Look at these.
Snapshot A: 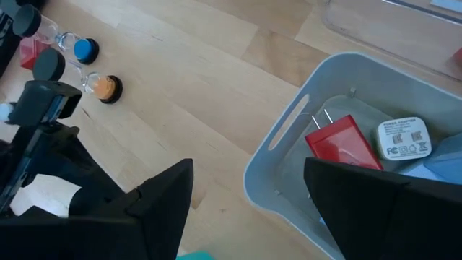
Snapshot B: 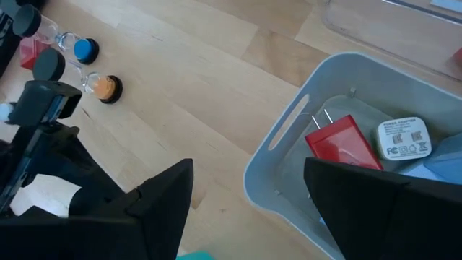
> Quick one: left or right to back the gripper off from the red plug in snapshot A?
left
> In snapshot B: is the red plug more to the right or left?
right
